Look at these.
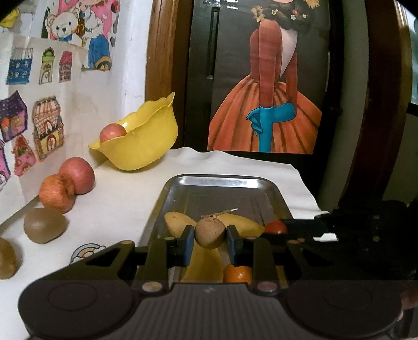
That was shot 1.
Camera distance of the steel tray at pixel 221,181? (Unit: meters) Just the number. 0.376
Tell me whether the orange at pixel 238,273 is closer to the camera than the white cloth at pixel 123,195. yes
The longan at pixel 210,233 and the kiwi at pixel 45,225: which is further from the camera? kiwi
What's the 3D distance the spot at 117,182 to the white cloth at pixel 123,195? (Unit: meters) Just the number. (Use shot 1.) 0.051
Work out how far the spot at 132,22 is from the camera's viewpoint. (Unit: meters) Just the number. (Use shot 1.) 0.430
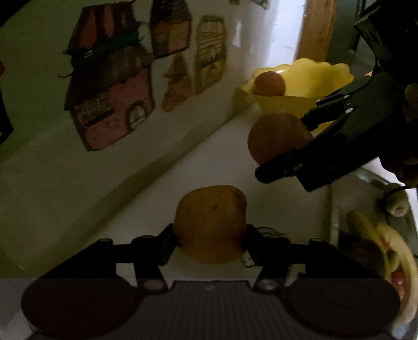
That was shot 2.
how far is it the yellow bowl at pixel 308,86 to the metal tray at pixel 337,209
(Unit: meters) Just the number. 0.291
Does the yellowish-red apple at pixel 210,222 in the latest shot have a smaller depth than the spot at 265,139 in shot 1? yes
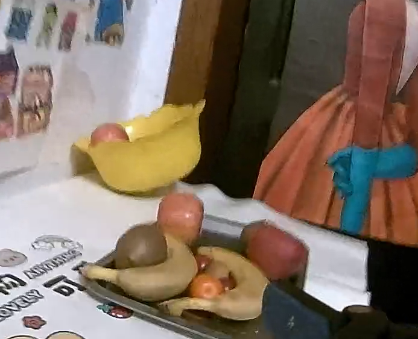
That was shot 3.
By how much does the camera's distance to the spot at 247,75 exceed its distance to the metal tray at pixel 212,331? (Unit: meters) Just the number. 0.695
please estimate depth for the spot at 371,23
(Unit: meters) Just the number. 1.015
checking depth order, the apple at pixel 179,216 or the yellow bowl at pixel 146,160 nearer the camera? apple
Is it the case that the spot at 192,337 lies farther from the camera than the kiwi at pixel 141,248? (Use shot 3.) no
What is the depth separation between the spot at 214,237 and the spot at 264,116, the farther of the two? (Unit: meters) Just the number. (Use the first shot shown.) 0.693
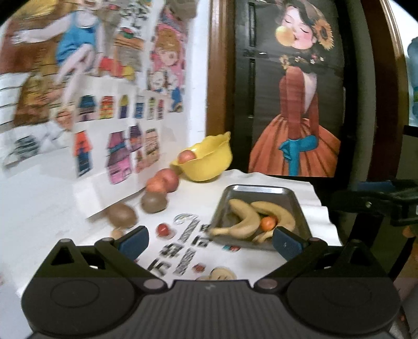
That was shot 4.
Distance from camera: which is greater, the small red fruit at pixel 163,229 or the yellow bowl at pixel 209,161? yellow bowl
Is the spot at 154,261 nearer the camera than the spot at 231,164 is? yes
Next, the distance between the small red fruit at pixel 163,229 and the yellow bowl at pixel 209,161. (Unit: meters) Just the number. 0.291
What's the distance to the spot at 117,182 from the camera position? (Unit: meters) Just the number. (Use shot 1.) 0.359
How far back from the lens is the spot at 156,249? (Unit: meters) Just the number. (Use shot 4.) 0.312
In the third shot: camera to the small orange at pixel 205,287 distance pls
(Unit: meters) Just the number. 0.406
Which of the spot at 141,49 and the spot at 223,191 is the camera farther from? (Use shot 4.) spot at 223,191
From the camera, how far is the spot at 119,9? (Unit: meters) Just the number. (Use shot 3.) 0.747
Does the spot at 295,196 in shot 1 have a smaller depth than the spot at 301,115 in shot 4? yes
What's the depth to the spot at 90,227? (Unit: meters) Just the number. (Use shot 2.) 0.148
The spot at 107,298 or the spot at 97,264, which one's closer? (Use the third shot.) spot at 107,298
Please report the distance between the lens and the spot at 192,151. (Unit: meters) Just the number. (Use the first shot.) 0.538
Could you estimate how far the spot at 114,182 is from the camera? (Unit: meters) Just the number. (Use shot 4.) 0.381
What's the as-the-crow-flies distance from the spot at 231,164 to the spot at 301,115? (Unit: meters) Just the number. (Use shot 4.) 0.488
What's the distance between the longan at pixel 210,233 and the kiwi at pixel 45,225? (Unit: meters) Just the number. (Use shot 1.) 0.215
